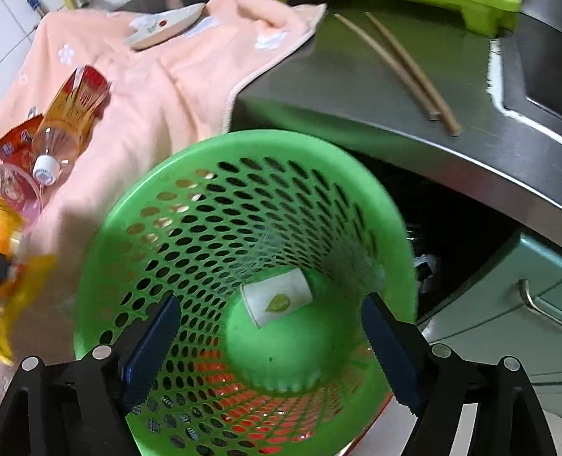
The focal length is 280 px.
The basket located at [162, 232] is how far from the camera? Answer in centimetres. about 27.4 centimetres
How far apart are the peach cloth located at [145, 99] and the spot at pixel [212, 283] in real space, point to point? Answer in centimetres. about 24.5 centimetres
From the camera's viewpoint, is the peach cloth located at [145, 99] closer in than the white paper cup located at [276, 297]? yes
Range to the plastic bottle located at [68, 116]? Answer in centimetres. about 21.7 centimetres
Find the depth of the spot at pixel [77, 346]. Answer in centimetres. about 16.8 centimetres
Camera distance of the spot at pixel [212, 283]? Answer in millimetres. about 358 millimetres
